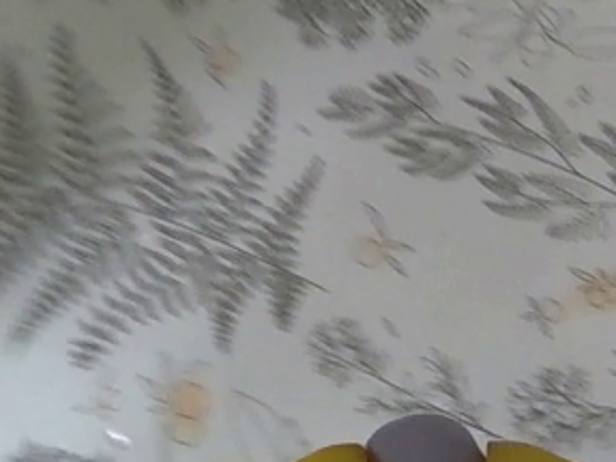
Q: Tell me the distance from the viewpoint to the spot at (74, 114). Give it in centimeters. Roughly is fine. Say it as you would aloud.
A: twenty-seven centimetres
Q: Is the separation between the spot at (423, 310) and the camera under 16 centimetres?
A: no
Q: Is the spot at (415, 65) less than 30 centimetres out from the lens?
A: yes
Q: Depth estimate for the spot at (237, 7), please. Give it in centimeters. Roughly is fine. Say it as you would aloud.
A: twenty-six centimetres
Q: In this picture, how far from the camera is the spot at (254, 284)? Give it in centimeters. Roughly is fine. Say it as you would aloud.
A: twenty-five centimetres
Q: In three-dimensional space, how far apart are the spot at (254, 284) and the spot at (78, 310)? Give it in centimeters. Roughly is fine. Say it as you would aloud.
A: six centimetres
